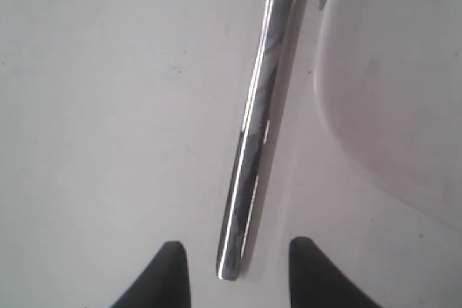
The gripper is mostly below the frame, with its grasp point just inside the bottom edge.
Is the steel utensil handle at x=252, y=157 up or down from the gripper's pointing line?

up

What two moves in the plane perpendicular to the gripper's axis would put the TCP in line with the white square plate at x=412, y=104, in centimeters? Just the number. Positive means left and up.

-5.9, 4.8

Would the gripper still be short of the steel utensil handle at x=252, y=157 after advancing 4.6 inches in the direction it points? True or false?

false

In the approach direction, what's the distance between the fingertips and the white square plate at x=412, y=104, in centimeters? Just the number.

4.1

